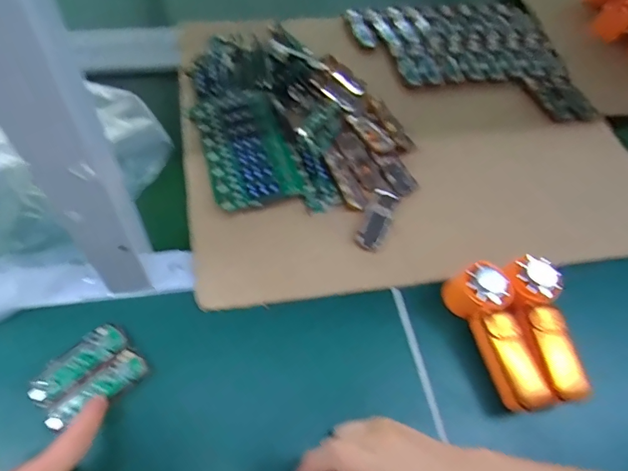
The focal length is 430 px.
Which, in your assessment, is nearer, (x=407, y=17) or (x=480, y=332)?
(x=480, y=332)

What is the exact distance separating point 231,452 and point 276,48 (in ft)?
1.575

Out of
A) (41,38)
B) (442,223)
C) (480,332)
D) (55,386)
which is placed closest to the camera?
(55,386)

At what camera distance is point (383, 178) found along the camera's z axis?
19.48 inches

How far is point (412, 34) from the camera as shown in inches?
25.18

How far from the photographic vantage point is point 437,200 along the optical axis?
2.048 feet

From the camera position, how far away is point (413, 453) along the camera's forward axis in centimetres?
30.6

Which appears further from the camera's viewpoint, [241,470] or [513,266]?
[513,266]

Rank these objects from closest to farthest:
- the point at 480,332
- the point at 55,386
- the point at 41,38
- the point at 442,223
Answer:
the point at 55,386, the point at 480,332, the point at 41,38, the point at 442,223

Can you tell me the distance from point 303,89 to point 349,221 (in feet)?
0.659

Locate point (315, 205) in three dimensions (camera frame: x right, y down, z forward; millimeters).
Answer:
(0, -33, 464)

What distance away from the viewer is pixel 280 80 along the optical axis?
0.547m

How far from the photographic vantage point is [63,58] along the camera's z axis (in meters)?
0.485

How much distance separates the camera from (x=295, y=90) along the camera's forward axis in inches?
21.44

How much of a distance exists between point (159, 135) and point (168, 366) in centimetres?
24.0

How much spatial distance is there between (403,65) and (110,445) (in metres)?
0.571

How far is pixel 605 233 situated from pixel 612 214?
0.107ft

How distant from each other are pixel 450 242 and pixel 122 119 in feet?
1.550

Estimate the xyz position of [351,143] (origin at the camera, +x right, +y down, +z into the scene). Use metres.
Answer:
(0.043, -0.110, 0.517)

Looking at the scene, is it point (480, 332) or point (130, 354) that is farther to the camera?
point (480, 332)

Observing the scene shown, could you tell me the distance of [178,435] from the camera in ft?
1.156

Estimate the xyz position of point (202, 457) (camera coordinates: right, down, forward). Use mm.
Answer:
(-95, 188, 352)

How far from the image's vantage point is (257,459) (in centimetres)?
36.0
